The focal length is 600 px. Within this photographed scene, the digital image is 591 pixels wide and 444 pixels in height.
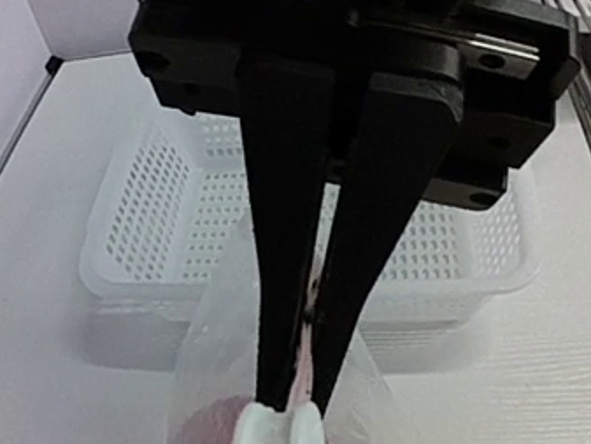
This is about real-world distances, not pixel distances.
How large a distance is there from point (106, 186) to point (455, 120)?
0.434 meters

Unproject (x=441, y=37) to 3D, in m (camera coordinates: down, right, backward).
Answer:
(-0.039, 0.031, -0.121)

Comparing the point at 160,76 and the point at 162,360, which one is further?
the point at 162,360

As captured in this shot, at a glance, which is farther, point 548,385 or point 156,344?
point 156,344

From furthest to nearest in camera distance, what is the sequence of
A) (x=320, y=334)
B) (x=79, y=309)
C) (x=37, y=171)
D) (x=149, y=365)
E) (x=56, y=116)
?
(x=56, y=116) > (x=37, y=171) > (x=79, y=309) > (x=149, y=365) > (x=320, y=334)

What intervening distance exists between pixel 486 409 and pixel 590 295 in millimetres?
148

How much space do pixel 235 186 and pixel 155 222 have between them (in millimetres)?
106

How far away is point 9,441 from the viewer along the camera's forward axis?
0.462 meters

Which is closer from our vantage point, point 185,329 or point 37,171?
point 185,329

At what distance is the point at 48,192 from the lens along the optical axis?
0.661 m

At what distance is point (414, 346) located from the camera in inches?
18.86

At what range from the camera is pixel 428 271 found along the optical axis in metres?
0.518

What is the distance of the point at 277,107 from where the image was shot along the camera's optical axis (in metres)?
0.116

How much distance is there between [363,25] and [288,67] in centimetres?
1.9

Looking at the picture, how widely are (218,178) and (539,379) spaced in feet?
1.232

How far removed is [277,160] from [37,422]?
45.8 centimetres

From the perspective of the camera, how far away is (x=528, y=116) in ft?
0.448

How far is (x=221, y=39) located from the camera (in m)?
0.119

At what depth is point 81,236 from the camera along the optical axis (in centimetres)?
60.8

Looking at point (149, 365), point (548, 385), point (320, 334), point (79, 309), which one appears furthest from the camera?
point (79, 309)

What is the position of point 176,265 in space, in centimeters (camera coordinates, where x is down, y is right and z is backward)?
(4.1, -11.3, -55.9)

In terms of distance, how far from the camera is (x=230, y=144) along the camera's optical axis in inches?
24.57

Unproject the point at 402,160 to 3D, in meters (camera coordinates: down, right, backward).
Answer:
(-0.012, 0.021, -0.116)
